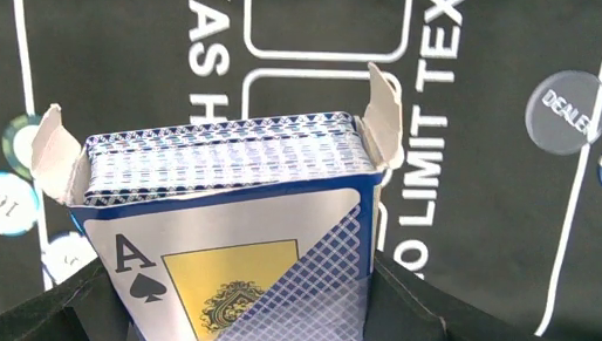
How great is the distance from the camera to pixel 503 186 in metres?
0.340

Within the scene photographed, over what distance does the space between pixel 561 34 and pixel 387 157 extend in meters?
0.265

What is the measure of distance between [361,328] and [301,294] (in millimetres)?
23

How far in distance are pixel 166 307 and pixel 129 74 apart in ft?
0.649

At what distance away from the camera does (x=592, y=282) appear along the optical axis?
0.370 metres

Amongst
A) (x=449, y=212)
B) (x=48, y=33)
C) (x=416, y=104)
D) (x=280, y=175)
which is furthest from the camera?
(x=449, y=212)

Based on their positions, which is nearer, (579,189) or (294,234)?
(294,234)

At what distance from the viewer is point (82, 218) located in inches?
4.02

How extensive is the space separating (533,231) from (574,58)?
4.44 inches

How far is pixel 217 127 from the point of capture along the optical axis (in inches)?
4.54

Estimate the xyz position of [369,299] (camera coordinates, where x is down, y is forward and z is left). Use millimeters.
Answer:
(35, 139, -18)

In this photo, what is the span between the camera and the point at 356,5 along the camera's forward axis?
0.295 metres

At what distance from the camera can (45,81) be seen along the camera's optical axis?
0.923ft

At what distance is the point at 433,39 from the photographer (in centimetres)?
30.7

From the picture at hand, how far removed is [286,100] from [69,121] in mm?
129

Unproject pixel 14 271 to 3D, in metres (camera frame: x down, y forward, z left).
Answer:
(0.065, 0.309, 0.185)

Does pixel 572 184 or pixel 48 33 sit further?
pixel 572 184

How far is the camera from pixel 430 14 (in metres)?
0.302

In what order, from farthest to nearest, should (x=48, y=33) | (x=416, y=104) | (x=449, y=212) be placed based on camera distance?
(x=449, y=212) > (x=416, y=104) > (x=48, y=33)

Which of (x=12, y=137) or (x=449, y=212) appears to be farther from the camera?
(x=449, y=212)

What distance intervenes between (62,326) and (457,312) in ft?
0.249

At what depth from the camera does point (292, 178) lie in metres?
0.103

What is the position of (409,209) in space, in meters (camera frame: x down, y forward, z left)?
(0.025, 0.335, -0.069)
